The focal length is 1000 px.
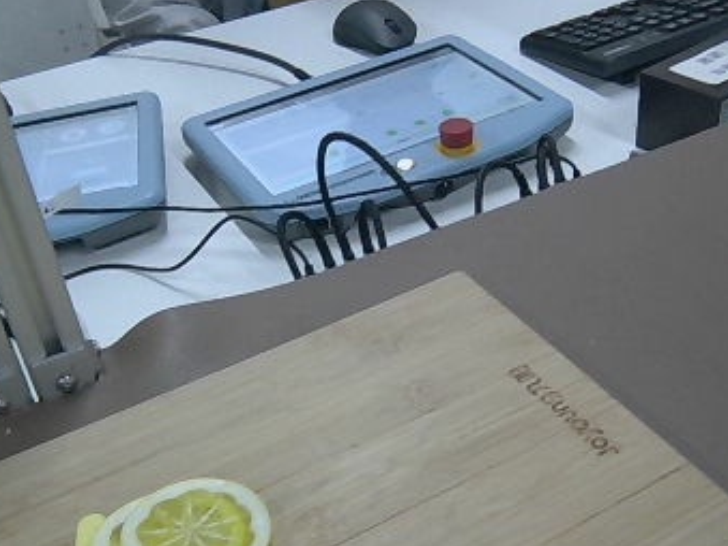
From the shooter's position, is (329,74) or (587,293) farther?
(329,74)

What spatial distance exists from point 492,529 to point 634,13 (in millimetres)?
801

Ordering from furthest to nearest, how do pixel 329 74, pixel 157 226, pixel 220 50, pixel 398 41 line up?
pixel 220 50, pixel 398 41, pixel 329 74, pixel 157 226

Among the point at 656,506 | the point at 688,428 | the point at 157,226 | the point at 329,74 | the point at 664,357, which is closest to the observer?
the point at 656,506

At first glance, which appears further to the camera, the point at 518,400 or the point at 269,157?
the point at 269,157

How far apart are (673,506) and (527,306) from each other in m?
0.167

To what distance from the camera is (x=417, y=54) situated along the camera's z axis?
100.8cm

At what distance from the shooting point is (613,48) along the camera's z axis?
3.197ft

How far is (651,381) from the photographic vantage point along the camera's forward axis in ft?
1.544

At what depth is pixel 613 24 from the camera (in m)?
1.033

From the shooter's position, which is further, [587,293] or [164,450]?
[587,293]

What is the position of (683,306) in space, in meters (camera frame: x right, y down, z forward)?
(0.168, 0.017, 0.517)

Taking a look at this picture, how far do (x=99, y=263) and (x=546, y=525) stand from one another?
0.519m

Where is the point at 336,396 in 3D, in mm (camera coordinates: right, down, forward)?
(-13, 57, 462)

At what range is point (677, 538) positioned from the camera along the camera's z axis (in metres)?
0.372

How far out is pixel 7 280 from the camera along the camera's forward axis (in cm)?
46.9

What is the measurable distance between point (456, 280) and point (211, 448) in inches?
6.36

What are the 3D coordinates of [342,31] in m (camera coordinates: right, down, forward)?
(-0.023, -0.267, 1.129)

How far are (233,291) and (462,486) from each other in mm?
385

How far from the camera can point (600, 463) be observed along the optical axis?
40.8 cm

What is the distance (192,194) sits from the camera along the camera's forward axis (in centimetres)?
88.9

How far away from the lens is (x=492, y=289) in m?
0.546

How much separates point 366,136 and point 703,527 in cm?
56.7
